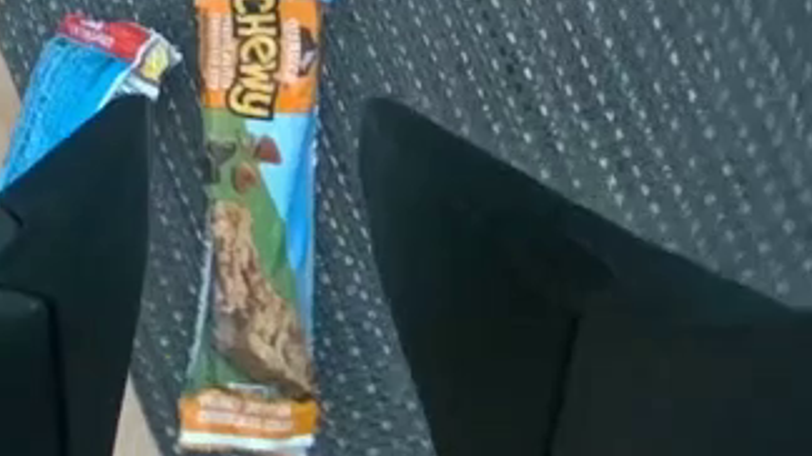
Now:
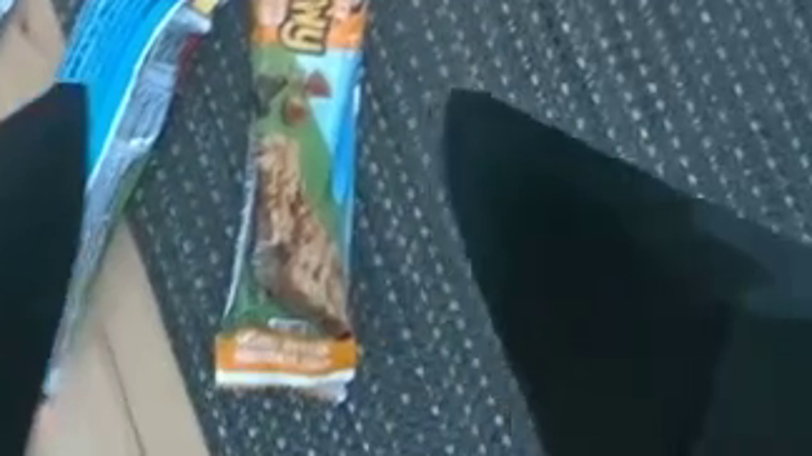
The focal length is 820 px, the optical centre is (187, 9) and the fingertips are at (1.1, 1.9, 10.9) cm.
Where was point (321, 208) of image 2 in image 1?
[274, 275]
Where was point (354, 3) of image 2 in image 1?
[302, 65]
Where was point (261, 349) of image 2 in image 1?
[223, 410]
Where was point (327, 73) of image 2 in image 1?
[276, 139]
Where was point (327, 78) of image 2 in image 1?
[276, 144]
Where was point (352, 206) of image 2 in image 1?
[311, 265]
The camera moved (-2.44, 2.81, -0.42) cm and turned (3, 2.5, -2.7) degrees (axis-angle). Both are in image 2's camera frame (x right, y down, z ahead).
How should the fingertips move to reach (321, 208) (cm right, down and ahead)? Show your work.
Match in image 1: (274, 275)
Lens distortion: small
With the camera's turn undone = (274, 275) rotated by (-3, -2.5, 2.7) degrees = (225, 325)
Parallax in y = 325 - 208 = 117 px
Pixels from centre = 325 - 9 = 316 px
Depth = (focal length * move down - pixels from centre * move ahead) / parallax = (820 * 2.81 - 316 * (-0.42)) / 117 = (2304.2 - (-132.72)) / 117 = 2436.92 / 117 = 20.8 cm
Right of the camera = (x - centre x) * depth / focal length = (321 - 187) * 20.8 / 820 = 3.4 cm
Down from the camera = (y - centre y) * depth / focal length = (208 - 9) * 20.8 / 820 = 5.0 cm
Offset = (right, down, depth) - fingertips = (3.4, 5.0, 20.8) - (1.1, 1.9, 10.9) = (2.3, 3.1, 9.9) cm
Would closing now pinch that exact spot? no
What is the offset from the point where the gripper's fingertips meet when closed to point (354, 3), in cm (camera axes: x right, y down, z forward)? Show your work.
Match in image 1: (302, 65)
Lens distortion: small
With the camera's turn undone = (302, 65) rotated by (-3, -2.5, 2.7) degrees = (262, 112)
Parallax in y = 112 - 3 = 109 px
Pixels from centre = 112 - 9 = 103 px
Depth = (focal length * move down - pixels from centre * move ahead) / parallax = (820 * 2.81 - 103 * (-0.42)) / 109 = (2304.2 - (-43.26)) / 109 = 2347.46 / 109 = 21.5 cm
Right of the camera = (x - centre x) * depth / focal length = (354 - 187) * 21.5 / 820 = 4.4 cm
Down from the camera = (y - centre y) * depth / focal length = (3 - 9) * 21.5 / 820 = -0.2 cm
Offset = (right, down, depth) - fingertips = (4.4, -0.2, 21.5) - (1.1, 1.9, 10.9) = (3.3, -2.1, 10.6) cm
Would closing now pinch that exact spot? no
